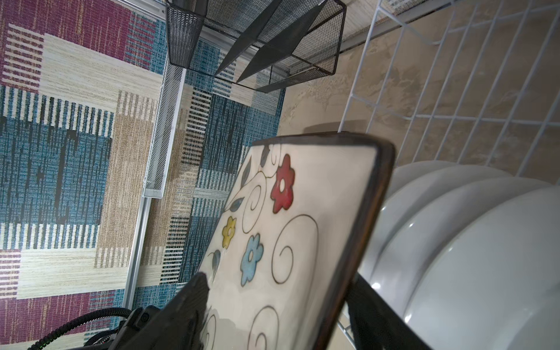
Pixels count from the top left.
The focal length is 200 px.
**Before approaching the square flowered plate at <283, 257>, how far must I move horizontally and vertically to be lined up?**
Right 0.5 centimeters, up 0.1 centimeters

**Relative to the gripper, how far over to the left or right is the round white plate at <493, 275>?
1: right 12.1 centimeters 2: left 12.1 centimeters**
1

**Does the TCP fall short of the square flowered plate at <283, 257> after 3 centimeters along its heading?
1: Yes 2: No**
2

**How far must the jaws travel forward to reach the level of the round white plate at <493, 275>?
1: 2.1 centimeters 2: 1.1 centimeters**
2

